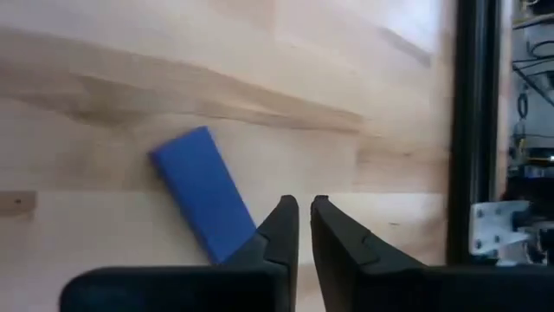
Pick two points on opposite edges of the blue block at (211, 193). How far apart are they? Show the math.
Physical span ≈ 2.7 cm
Opposite edges: (180, 209), (233, 183)
Span in pixels = sqrt((233 - 180)^2 + (209 - 183)^2) = 59 px
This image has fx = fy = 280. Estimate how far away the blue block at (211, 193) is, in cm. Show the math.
Distance from the camera = focal length * physical span / span in pixels = 280 * 2.7 / 59 = 12.8 cm
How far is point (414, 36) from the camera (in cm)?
24.5
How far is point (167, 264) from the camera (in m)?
0.12
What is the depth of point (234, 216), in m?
0.14
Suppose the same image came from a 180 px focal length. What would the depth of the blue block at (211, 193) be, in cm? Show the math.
Distance from the camera = focal length * physical span / span in pixels = 180 * 2.7 / 59 = 8.2 cm
